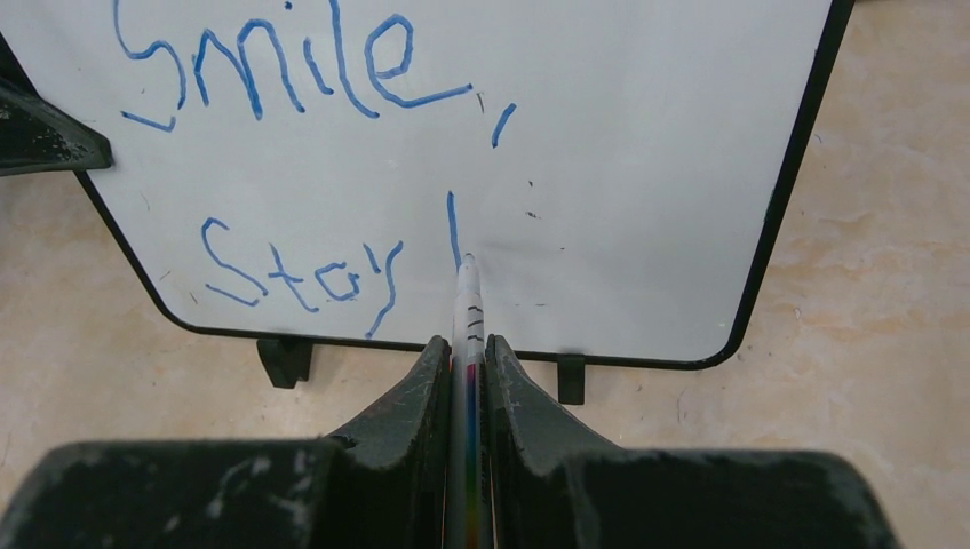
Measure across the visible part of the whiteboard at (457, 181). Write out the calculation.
True size ≈ 30.7 cm
Endpoints: (85, 181), (792, 181)
Apparent size = 792 − 85 = 707 px
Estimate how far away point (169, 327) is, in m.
0.307
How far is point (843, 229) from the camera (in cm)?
27.0
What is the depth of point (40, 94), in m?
0.210
